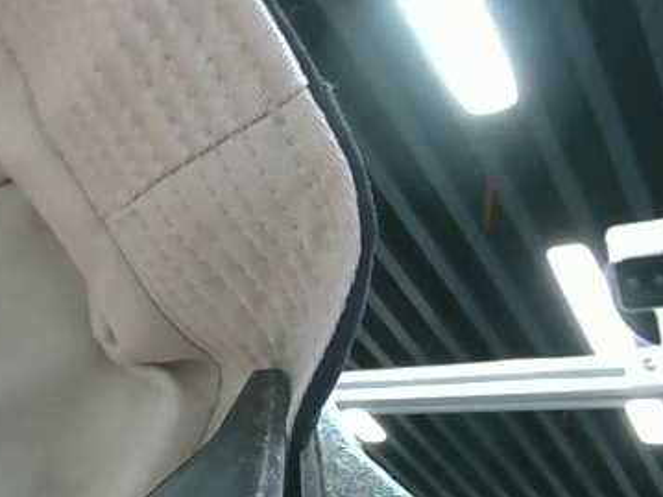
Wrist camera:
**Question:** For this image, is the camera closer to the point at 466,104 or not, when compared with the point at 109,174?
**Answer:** no

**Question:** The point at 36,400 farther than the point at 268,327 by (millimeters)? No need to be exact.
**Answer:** 26 mm

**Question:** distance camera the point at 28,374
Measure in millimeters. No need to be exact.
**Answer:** 174 mm

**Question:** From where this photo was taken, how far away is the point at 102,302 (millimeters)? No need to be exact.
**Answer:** 167 mm

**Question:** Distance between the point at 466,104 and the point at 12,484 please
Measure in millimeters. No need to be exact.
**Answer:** 1822 mm

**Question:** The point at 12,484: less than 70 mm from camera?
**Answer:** no

